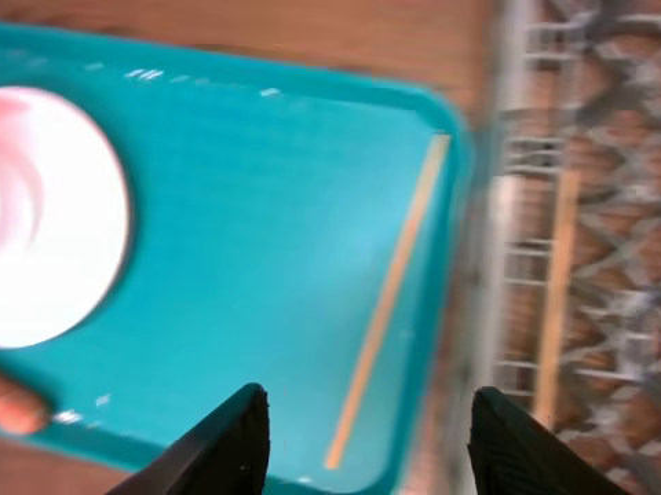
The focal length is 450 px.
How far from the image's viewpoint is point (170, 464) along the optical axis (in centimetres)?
6.4

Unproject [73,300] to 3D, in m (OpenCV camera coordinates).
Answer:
(-0.188, 0.039, 0.345)

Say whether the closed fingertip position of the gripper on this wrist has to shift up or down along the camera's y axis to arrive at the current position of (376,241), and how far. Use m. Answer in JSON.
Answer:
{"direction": "up", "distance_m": 0.039}

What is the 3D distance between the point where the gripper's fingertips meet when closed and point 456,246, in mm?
212

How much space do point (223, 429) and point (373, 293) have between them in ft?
0.775

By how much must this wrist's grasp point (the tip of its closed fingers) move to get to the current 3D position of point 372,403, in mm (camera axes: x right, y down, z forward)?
(22, 73, 212)

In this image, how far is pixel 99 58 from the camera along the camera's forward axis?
1.145ft

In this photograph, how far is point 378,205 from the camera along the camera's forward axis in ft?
0.996

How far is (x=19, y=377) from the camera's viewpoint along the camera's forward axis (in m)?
0.368

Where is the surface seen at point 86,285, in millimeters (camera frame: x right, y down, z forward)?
(-179, 28, 343)

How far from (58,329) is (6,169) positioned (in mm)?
124

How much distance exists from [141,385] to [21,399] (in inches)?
3.43

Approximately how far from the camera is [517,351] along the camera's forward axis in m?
0.280

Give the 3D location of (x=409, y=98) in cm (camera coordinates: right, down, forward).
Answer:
(5.3, -9.9, 29.3)

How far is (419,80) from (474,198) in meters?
0.089

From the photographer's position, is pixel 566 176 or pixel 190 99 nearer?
pixel 566 176

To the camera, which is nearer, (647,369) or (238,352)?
(647,369)

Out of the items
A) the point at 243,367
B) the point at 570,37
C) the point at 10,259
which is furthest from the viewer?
the point at 10,259

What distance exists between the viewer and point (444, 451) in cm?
29.1

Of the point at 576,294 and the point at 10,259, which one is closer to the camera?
the point at 576,294

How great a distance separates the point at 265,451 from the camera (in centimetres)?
9.8

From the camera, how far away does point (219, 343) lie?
33.1 cm

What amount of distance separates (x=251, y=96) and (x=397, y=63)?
0.347 feet

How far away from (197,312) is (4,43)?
26.0cm

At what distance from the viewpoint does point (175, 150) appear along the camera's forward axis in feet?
1.104

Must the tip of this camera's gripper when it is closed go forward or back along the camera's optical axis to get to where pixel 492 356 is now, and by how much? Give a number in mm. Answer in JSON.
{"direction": "forward", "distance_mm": 178}

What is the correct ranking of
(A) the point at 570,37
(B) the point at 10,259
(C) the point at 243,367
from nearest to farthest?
1. (A) the point at 570,37
2. (C) the point at 243,367
3. (B) the point at 10,259
